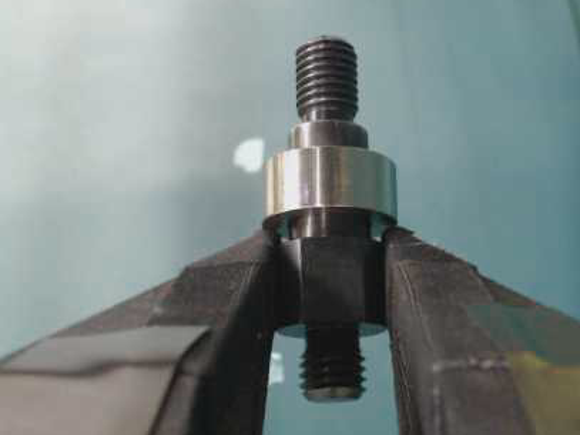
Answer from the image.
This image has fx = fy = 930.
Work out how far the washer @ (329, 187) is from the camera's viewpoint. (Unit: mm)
157 millimetres
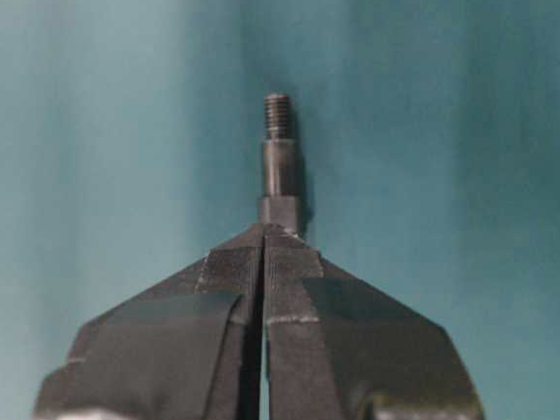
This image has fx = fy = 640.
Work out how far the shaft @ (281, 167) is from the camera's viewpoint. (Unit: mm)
238 millimetres
